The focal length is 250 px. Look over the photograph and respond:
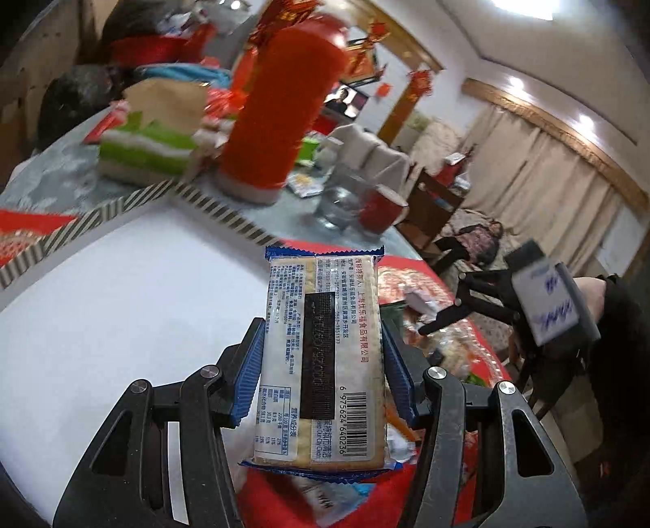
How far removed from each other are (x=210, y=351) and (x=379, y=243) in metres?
0.421

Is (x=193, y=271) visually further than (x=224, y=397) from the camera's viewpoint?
Yes

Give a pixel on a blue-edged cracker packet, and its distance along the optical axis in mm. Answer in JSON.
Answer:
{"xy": [320, 358], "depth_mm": 97}

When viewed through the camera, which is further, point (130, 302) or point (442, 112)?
point (442, 112)

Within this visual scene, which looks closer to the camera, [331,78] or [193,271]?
[193,271]

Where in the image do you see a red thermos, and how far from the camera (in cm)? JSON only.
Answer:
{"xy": [284, 106], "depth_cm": 30.7}

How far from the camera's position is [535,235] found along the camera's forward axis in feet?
7.712

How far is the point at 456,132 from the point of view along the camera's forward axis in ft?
9.977

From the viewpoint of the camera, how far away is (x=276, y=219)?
1.289 ft

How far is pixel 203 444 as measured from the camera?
0.044m

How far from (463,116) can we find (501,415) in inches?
182.84

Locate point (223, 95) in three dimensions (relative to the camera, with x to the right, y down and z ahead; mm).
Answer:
(-221, -380, 435)

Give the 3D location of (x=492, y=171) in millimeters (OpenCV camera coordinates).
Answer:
(2495, -1373, 2838)

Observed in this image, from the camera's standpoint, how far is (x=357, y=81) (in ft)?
8.381

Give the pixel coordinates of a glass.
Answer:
[336,207]

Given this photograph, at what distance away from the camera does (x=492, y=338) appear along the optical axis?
2.030 meters

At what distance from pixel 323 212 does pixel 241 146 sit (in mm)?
186

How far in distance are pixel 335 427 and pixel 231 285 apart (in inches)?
7.16

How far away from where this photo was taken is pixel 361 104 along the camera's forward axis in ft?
9.069

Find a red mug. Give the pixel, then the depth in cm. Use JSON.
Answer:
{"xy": [382, 207], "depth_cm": 50.8}

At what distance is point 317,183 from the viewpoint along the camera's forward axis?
598 mm
